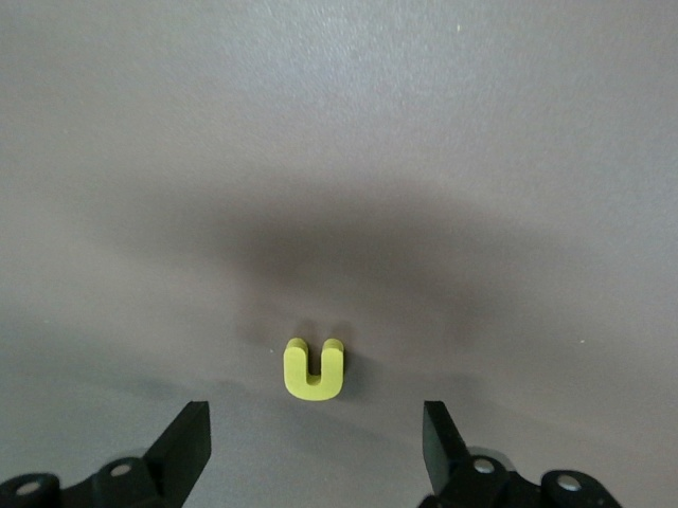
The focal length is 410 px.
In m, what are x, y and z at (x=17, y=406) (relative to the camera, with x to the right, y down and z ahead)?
(-0.140, 0.064, 0.175)

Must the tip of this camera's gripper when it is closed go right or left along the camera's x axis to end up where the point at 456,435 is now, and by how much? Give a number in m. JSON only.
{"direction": "right", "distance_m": 0.045}

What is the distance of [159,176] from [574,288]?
0.158 m

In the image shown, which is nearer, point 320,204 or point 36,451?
point 320,204

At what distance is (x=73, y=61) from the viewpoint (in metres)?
0.134

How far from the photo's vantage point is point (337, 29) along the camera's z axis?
0.130 meters

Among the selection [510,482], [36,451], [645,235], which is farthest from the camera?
[36,451]

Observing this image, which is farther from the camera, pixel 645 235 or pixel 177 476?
pixel 645 235

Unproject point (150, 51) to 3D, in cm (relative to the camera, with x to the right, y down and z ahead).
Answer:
(-6.2, -6.8, 13.3)

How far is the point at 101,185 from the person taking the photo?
14.6 cm

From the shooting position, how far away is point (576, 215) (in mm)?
146

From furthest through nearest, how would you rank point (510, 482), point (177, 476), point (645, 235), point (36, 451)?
point (36, 451)
point (645, 235)
point (177, 476)
point (510, 482)

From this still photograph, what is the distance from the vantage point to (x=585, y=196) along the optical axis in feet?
0.472

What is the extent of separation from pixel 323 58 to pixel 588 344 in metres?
0.146

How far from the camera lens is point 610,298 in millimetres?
155

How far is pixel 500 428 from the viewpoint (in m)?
0.173

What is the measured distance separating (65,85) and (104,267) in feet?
0.211

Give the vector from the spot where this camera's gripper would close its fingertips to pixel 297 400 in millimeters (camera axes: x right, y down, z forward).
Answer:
(-8, -3, 7)

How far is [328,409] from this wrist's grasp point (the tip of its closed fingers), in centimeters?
0.9

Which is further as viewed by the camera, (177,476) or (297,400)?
(297,400)

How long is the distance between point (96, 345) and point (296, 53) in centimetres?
13.7

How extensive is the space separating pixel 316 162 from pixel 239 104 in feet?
0.104

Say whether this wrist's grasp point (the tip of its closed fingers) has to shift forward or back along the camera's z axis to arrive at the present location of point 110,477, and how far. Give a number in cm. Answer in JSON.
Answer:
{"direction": "back", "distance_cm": 6.1}

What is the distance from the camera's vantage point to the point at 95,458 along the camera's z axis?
0.599ft

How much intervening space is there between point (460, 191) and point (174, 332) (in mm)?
122

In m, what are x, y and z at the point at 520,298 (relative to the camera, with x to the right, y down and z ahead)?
(0.068, 0.015, 0.156)

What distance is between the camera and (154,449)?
0.118 metres
